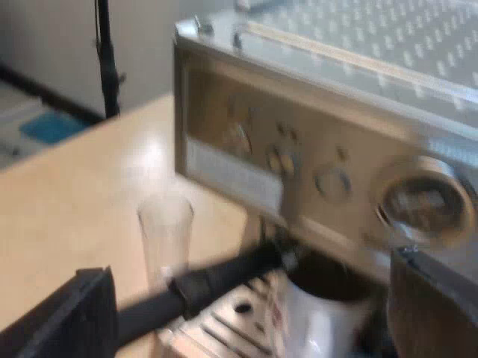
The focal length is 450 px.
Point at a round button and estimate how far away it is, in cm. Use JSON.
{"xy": [332, 183], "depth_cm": 23.1}
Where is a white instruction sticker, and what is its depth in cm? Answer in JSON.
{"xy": [225, 171], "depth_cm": 27.1}
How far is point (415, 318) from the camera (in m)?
0.09
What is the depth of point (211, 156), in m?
0.27
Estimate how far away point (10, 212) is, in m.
0.57
